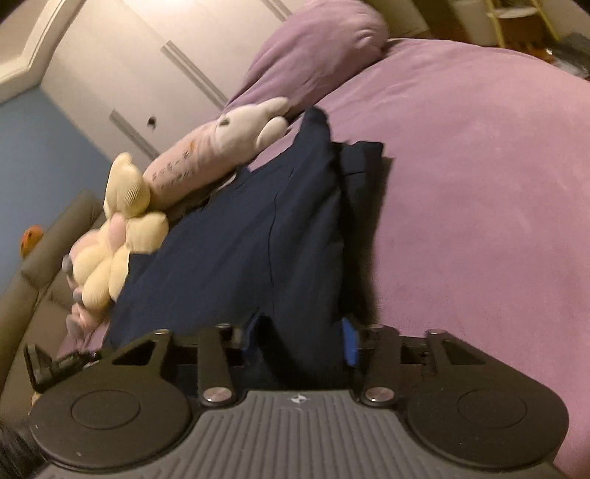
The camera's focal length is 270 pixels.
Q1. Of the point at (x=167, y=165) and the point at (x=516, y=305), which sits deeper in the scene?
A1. the point at (x=167, y=165)

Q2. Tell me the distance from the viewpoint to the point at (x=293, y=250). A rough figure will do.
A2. 15 cm

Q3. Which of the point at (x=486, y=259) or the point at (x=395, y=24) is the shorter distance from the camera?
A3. the point at (x=486, y=259)

